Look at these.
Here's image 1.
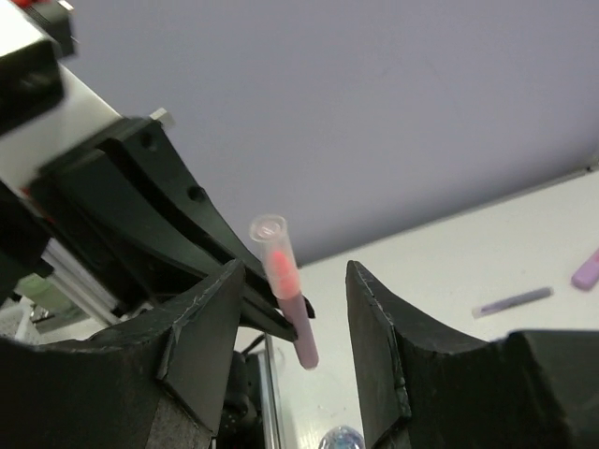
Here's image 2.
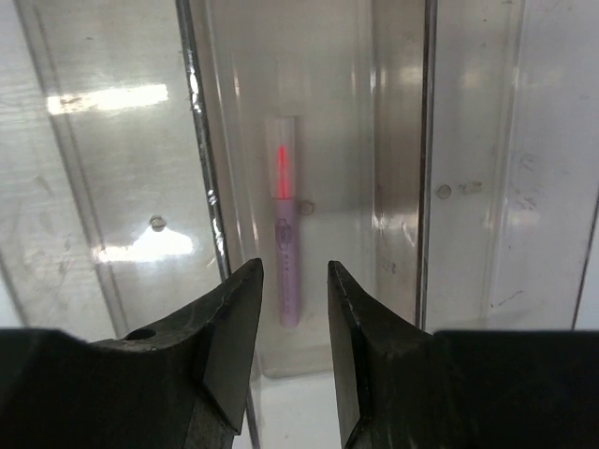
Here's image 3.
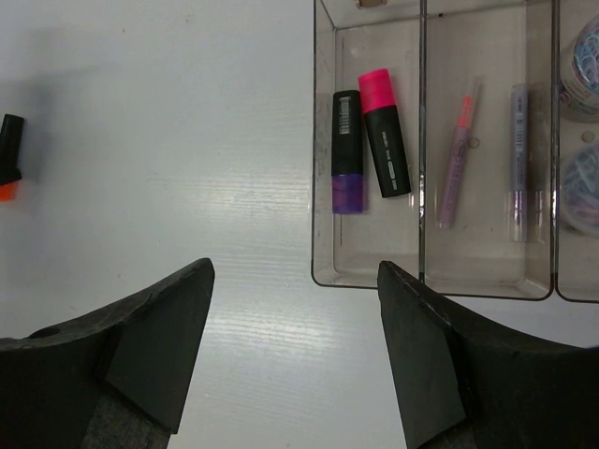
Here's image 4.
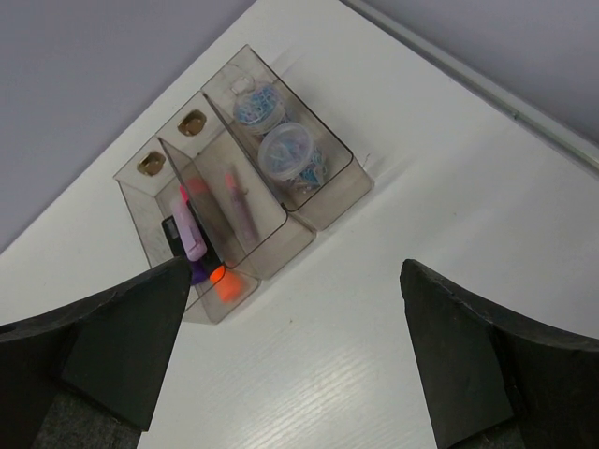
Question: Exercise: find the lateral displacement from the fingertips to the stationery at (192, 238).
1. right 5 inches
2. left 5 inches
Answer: 2. left 5 inches

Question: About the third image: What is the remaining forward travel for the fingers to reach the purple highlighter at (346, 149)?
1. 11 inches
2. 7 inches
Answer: 2. 7 inches

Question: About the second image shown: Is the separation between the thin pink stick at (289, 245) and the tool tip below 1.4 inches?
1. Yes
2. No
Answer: 2. No

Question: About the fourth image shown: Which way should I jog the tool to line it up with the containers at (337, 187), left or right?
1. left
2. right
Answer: 2. right

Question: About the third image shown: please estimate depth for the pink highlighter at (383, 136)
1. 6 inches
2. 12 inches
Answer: 2. 12 inches

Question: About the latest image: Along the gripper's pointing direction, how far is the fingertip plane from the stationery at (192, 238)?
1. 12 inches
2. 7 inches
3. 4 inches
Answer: 2. 7 inches

